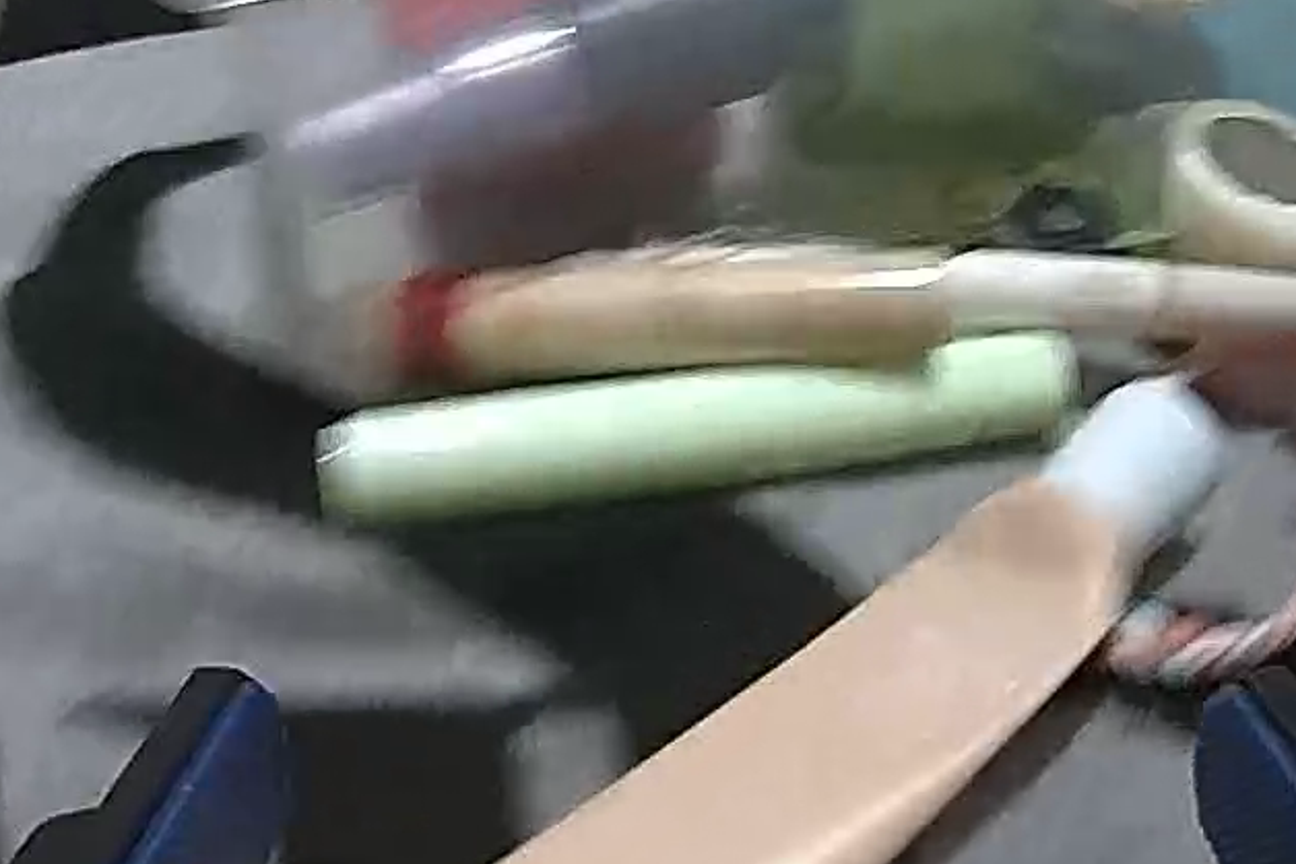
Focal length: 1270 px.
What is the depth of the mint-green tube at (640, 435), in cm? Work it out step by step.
True span ≈ 11.0 cm
Opposite edges: (321, 472), (1075, 387)
Span in pixels = √((1075 − 321)² + (472 − 387)²) = 759 px
Distance from the camera = focal length × true span ÷ span in pixels = 1270 × 11.0 ÷ 759 = 18.4 cm
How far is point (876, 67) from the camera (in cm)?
19.3
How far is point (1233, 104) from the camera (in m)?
0.222
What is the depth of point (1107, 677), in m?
0.163
